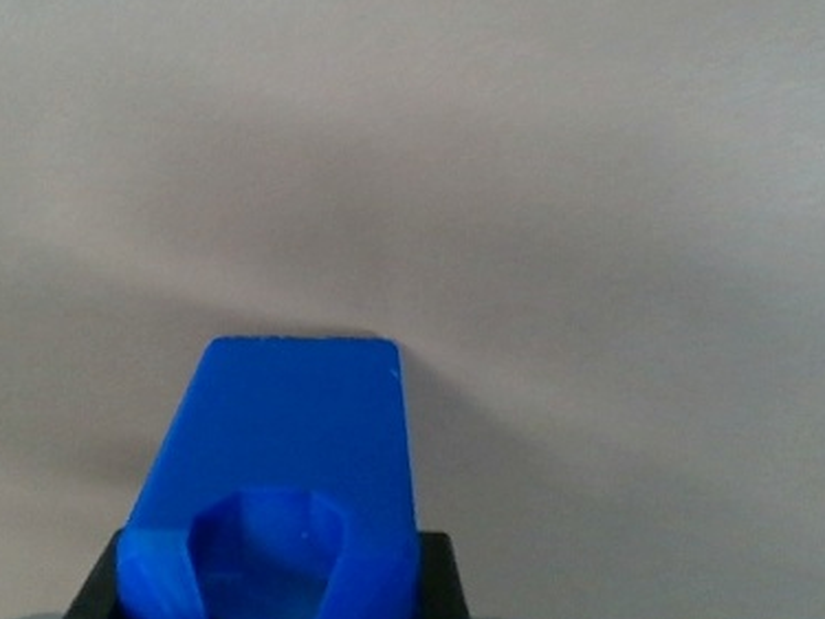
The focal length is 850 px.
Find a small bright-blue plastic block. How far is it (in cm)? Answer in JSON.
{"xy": [271, 540], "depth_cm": 14.0}
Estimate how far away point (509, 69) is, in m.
0.188
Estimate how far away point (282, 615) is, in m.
0.131
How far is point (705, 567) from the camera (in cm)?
22.1
